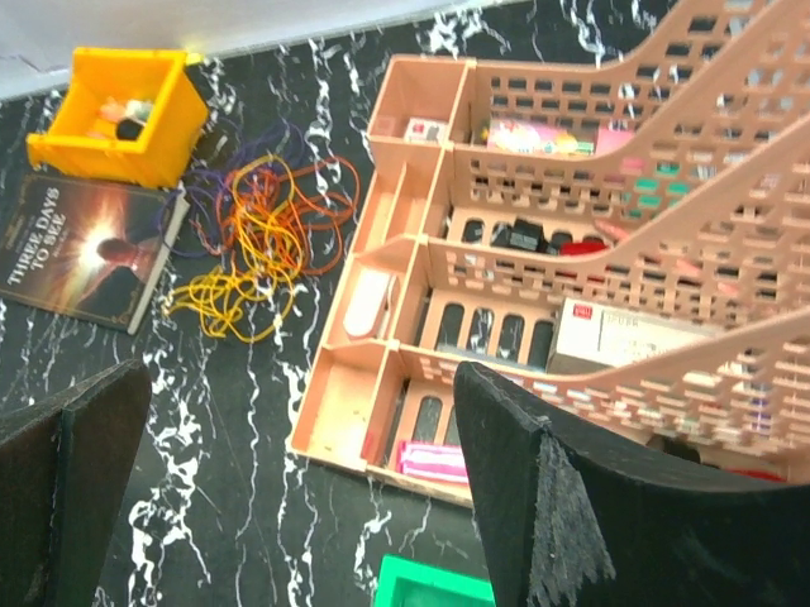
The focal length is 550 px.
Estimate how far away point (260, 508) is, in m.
0.432
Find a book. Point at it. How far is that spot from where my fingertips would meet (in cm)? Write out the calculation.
Where the fingertips would meet: pixel (297, 374), depth ~ 14.9 cm
Book: pixel (77, 258), depth ~ 55.8 cm
Ahead = object depth - fingertip depth = 55.8 - 14.9 = 40.9 cm
Right of the fingertips ~ -24.6 cm
Down from the fingertips ~ -6.9 cm
Distance = sqrt(ahead**2 + right**2 + down**2) = sqrt(40.9**2 + (-24.6)**2 + (-6.9)**2) = 48.2 cm
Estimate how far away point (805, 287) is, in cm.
29.9
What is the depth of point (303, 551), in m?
0.413
